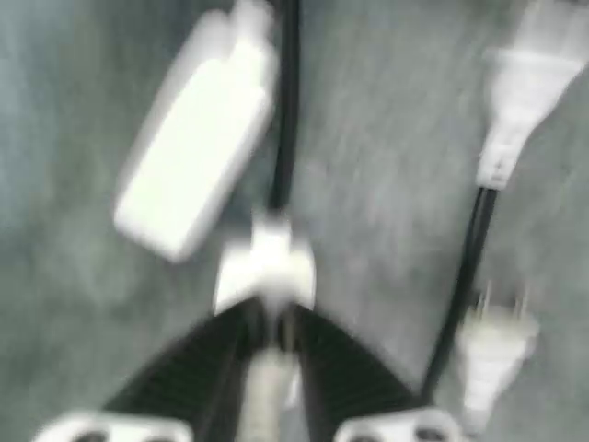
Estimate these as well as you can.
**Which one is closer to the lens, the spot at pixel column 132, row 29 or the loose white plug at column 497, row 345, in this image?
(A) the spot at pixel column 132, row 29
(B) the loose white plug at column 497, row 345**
(A) the spot at pixel column 132, row 29

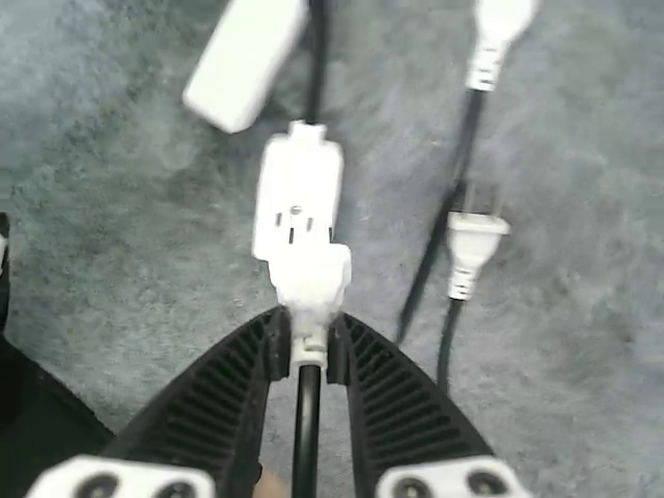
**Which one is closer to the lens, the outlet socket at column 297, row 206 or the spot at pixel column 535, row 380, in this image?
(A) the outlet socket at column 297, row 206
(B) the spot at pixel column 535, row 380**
(A) the outlet socket at column 297, row 206

